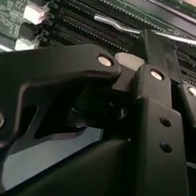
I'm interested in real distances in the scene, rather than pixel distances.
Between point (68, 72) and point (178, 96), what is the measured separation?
0.141 feet

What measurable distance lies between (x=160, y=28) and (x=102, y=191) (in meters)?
0.112

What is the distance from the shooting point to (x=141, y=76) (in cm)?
11.2

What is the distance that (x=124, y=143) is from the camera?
9.0 cm

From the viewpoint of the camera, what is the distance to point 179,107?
116 mm

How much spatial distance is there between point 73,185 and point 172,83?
0.065 metres

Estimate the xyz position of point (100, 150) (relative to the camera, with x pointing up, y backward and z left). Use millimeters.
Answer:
(-13, -84, -1)

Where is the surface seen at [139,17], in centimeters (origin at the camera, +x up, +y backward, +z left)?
(4.0, -16.6, -2.0)

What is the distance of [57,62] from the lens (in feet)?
0.326

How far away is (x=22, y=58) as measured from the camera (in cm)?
9.4

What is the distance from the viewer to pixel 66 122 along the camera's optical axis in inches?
4.31

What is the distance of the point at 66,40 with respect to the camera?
0.599 ft

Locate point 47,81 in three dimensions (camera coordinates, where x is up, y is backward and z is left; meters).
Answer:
(0.004, -0.092, 0.013)

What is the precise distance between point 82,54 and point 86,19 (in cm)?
6.8

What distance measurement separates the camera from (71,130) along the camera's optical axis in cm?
11.0

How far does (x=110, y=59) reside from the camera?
0.116 meters

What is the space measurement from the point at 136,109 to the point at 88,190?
3.1cm
